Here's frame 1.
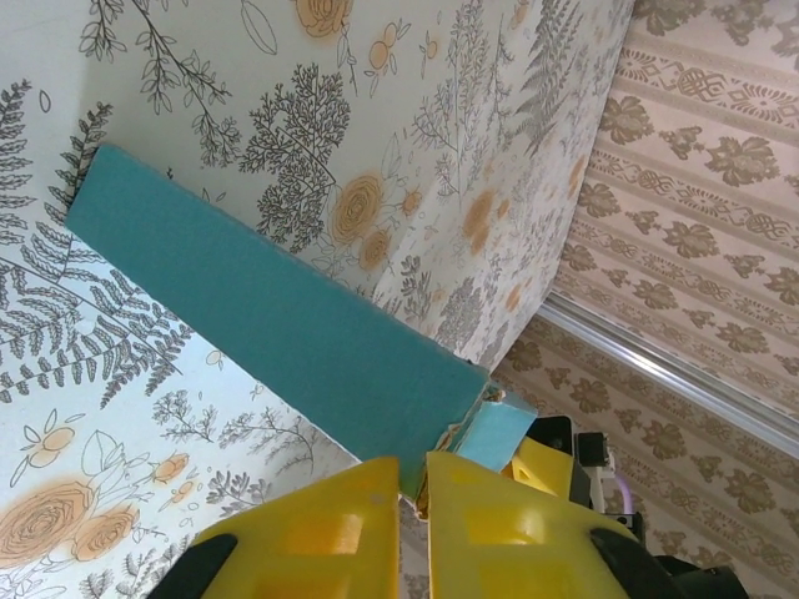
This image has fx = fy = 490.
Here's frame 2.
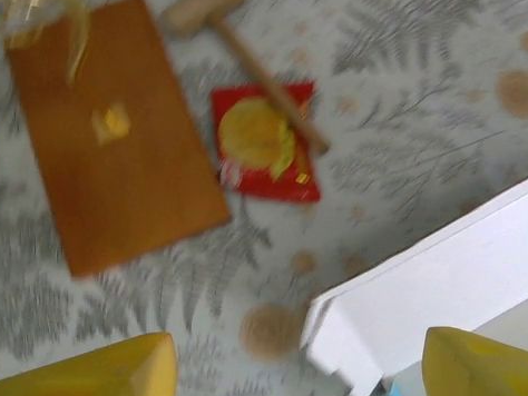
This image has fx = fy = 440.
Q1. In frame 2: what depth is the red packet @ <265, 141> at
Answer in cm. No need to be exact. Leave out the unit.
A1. 33

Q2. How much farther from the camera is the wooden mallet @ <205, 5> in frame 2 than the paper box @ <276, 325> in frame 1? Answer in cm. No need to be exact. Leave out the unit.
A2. 25

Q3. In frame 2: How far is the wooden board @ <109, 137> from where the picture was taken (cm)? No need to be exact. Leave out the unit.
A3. 33

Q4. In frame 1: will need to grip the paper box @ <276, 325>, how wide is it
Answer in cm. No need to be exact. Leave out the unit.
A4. 3

